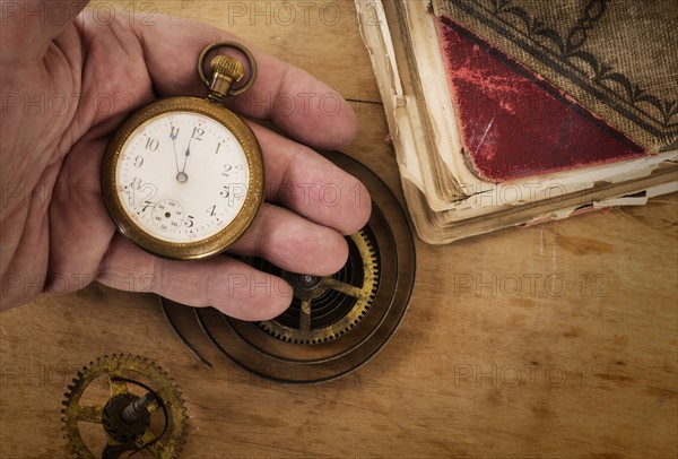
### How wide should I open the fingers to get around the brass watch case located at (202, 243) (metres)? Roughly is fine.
About 0.05 metres

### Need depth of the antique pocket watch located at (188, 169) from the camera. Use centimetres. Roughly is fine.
About 31 centimetres

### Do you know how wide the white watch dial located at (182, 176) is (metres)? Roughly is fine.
About 0.04 metres

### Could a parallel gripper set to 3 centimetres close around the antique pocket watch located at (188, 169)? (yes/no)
No

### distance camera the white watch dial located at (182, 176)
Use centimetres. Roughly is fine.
About 31 centimetres

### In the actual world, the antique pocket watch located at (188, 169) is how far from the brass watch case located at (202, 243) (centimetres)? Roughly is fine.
About 2 centimetres

